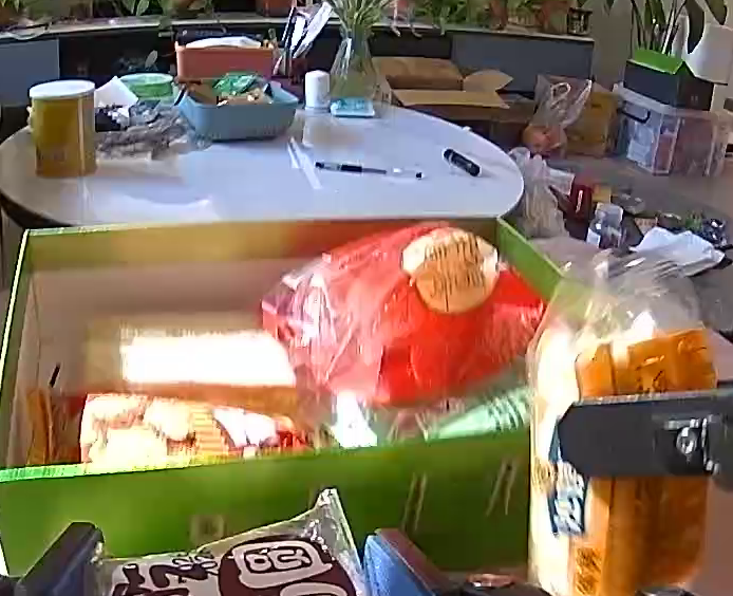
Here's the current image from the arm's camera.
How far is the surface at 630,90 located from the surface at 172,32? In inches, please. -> 66.1 inches
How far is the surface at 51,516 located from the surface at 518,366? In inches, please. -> 8.2 inches
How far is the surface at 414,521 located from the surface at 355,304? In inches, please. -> 4.0 inches
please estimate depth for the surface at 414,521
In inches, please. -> 11.0 inches
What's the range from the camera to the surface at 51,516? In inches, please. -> 9.1 inches
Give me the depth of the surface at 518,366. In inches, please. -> 13.8 inches
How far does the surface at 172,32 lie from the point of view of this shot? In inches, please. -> 90.5 inches
